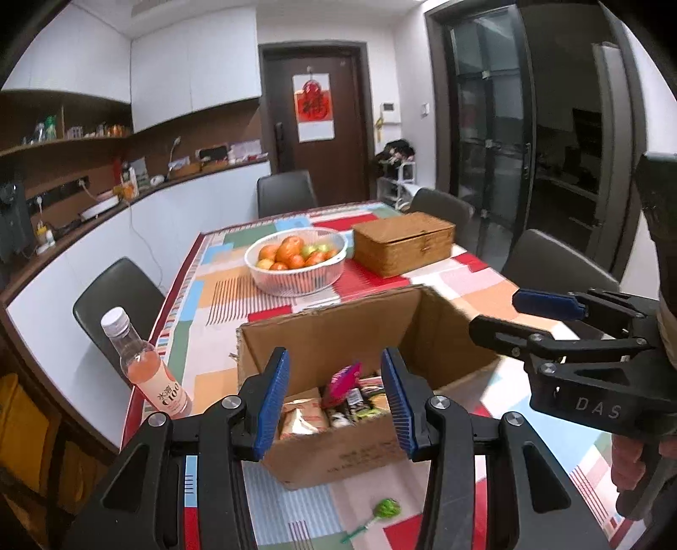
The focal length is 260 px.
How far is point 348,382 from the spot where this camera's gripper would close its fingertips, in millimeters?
184

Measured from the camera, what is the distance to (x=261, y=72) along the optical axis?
1.41 metres

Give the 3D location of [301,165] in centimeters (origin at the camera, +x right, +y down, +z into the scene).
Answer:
(-31.7, -114.6, 224.2)

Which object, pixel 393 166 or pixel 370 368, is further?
pixel 393 166

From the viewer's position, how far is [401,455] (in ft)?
0.81

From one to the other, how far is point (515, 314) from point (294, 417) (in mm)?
482

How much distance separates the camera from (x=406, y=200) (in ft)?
6.89

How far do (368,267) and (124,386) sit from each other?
114.0 cm

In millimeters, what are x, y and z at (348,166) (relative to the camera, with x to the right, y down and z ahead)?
(135, -1204, 2378)

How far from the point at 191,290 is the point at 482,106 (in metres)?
1.93

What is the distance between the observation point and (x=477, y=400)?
0.23 m

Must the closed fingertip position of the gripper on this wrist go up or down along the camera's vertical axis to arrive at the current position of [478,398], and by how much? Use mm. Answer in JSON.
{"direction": "down", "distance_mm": 79}

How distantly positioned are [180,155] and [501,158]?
7.915ft

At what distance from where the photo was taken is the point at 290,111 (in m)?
1.94

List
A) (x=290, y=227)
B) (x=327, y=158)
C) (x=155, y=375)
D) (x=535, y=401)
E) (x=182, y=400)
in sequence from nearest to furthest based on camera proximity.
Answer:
(x=535, y=401) → (x=155, y=375) → (x=182, y=400) → (x=290, y=227) → (x=327, y=158)

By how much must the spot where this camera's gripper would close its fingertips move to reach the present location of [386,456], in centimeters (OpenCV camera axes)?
(5.4, 14.4, 10.1)

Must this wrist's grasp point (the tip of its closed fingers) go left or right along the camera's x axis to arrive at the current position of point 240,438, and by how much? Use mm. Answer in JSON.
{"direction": "left", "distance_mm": 28}

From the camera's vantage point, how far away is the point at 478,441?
0.06m

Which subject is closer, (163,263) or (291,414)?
(291,414)

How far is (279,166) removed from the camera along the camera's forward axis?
7.155 feet

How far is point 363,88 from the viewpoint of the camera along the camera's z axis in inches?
73.24

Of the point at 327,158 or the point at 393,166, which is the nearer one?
the point at 393,166

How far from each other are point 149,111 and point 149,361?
2.01 m

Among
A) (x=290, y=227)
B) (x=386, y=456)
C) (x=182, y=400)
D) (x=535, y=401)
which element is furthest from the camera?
(x=290, y=227)

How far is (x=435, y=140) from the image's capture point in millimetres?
1704

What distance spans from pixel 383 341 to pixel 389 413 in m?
0.17

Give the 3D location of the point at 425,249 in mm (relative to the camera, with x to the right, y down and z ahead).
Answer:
(230, -98, 632)
